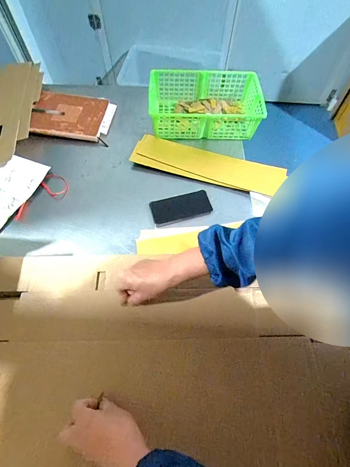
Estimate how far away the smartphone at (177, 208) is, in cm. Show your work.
Opposite edges: (151, 215), (210, 202)
Actual span parallel to the image plane ≈ 16.2 cm
Span in pixels = √((210 − 151)² + (215 − 202)²) = 60 px
Focal length ≈ 260 px
Distance from the camera = focal length × actual span ÷ span in pixels = 260 × 16.2 ÷ 60 = 70.2 cm
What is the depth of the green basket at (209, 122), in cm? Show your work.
Opposite edges: (148, 104), (265, 104)
Actual span parallel to the image plane ≈ 37.3 cm
Span in pixels = 265 − 148 = 117 px
Distance from the camera = focal length × actual span ÷ span in pixels = 260 × 37.3 ÷ 117 = 82.9 cm
